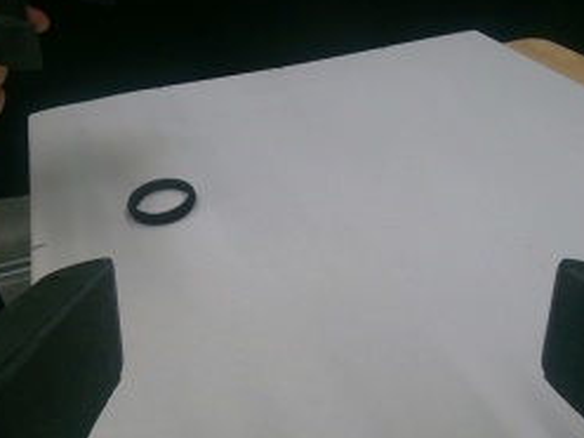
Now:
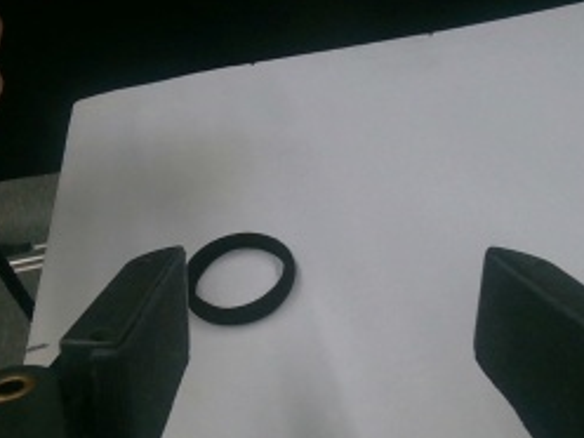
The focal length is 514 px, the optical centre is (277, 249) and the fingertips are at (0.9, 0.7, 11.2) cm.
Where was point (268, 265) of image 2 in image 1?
[181, 195]
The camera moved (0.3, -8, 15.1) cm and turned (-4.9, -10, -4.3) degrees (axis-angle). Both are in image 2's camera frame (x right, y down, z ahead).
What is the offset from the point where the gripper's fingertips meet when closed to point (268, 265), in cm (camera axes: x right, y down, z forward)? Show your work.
In image 1: (181, 195)
Lens distortion: small
Without the rotation = (181, 195) rotated by (4.9, 10, 4.3) degrees = (277, 148)
Disparity in y = 148 - 265 = -117 px
Pixels from centre = 148 - 249 = -101 px
Depth = (focal length × move down - pixels from centre × move ahead) / disparity = (514 × (-8) - (-101) × 15.1) / (-117) = (-4112 - (-1525.1)) / (-117) = -2586.9 / (-117) = 22.1 cm
Right of the camera = (x - centre x) × depth / focal length = (268 - 277) × 22.1 / 514 = -0.4 cm
Down from the camera = (y - centre y) × depth / focal length = (265 - 249) × 22.1 / 514 = 0.7 cm
From the fingertips = (right, down, depth) - fingertips = (-0.4, 0.7, 22.1) - (0.9, 0.7, 11.2) = (-1.3, 0.0, 10.9) cm
Between the fingers? no
